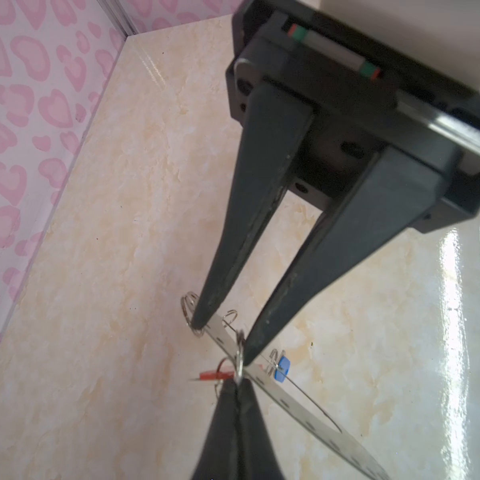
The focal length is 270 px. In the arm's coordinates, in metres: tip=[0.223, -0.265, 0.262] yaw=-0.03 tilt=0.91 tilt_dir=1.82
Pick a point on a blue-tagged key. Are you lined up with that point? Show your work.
Blue-tagged key: pixel (281, 370)
Going straight down, the gripper lands at: (303, 369)
Offset right in the image ≈ -0.027 m
Offset up in the image ≈ -0.001 m
Image right, in the arm's axes = (cos(yaw), sin(yaw)) = (cos(-0.03), sin(-0.03)) = (1.000, -0.030)
Image up, in the arm's axes = (-sin(yaw), cos(yaw)) = (0.030, 1.000)
Move = offset right × image right + offset up × image up = -0.027 × (1.000, -0.030) + (-0.001) × (0.030, 1.000) = (-0.027, 0.000) m
New position = tip + move = (0.223, -0.265) + (-0.027, 0.000) = (0.196, -0.265) m
Length of the move = √((-0.027)² + 0.000²) = 0.027 m
Lined up (within 0.02 m)? 0.027 ≥ 0.02, so no
